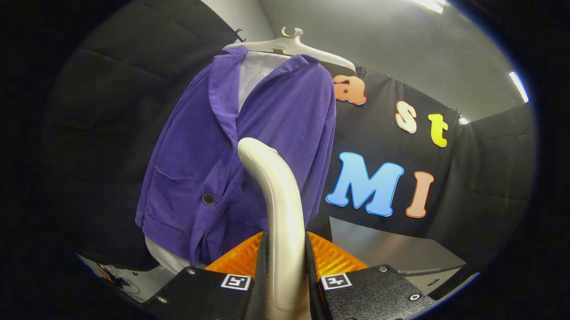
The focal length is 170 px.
The distance from the camera to the surface at (299, 226) is one hundred twenty-three millimetres.
When the surface at (316, 146) and the surface at (145, 110) are compared by camera distance, the farther is the surface at (145, 110).
From the look of it, the surface at (285, 140) is two hundred ninety-three millimetres from the camera.
The vector from the surface at (189, 233) to the surface at (145, 110) has a length of seven hundred thirty-two millimetres.
The distance from the camera to the surface at (268, 112) is two hundred ninety-six millimetres.
In this image, the depth of the surface at (211, 234) is roughly two hundred fifty-nine millimetres.
The surface at (189, 233) is at a depth of two hundred seventy-five millimetres.
